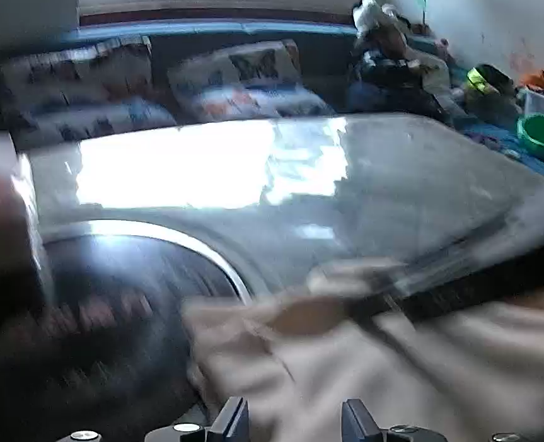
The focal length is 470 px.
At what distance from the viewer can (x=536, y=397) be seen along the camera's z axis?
0.581ft

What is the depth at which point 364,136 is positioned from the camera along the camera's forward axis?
0.646 m

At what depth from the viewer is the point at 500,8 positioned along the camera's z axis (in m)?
2.232

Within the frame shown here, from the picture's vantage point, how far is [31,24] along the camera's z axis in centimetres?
163.6

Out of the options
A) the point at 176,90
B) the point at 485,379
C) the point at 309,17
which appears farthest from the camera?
the point at 309,17

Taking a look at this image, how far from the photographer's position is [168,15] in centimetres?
210.4

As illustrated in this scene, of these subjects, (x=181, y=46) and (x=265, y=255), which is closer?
(x=265, y=255)

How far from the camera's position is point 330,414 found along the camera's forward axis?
0.559 ft

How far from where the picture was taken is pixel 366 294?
254mm

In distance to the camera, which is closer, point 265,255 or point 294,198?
point 265,255

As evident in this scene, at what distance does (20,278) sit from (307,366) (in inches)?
9.16

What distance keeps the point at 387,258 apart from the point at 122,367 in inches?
8.37

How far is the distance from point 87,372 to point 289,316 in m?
0.119

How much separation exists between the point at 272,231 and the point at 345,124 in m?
0.364

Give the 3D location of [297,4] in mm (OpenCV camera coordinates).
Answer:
(145, -1379, 2735)

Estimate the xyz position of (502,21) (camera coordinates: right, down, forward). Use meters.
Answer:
(1.258, -1.178, 2.255)

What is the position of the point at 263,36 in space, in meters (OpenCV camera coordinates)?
(-0.047, -0.852, 2.036)

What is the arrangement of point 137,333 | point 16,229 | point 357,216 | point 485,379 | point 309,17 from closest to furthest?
point 485,379 → point 137,333 → point 16,229 → point 357,216 → point 309,17

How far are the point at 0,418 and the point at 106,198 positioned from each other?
26.0 centimetres

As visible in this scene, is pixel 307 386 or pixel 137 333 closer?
pixel 307 386

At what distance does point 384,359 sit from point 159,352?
0.423 ft

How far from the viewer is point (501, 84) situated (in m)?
2.130

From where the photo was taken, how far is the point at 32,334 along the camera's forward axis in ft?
0.864
